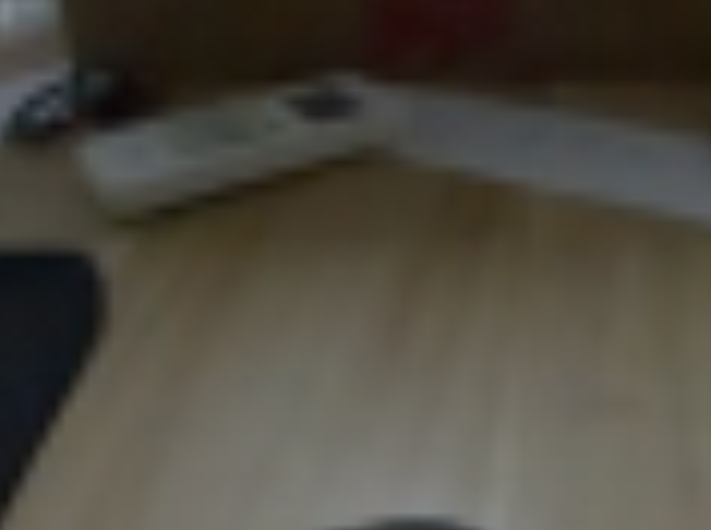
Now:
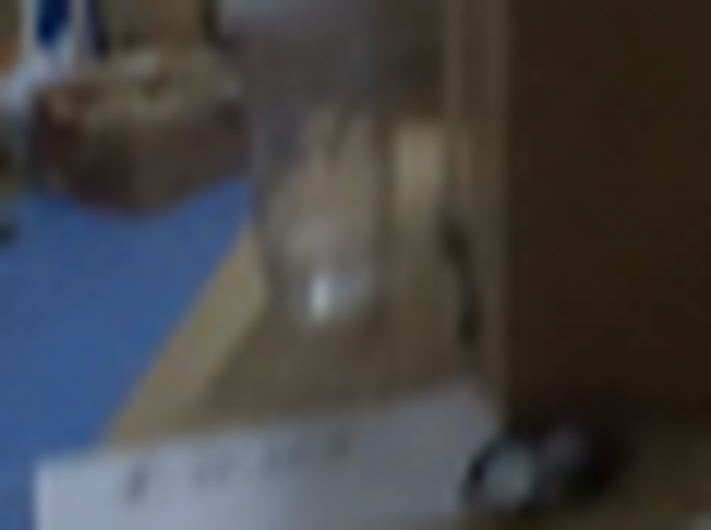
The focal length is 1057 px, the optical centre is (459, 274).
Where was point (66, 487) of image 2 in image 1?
out of view
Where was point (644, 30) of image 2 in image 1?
out of view
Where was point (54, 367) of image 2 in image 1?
out of view
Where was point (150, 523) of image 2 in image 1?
out of view
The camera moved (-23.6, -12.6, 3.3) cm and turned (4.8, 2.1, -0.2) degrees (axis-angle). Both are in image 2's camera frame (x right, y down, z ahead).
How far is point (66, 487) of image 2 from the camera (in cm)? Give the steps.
Match in image 1: out of view, so can't triangulate
Estimated depth ≈ 43.8 cm
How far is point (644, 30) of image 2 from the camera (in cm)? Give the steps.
Match in image 1: out of view, so can't triangulate
Estimated depth ≈ 39.8 cm
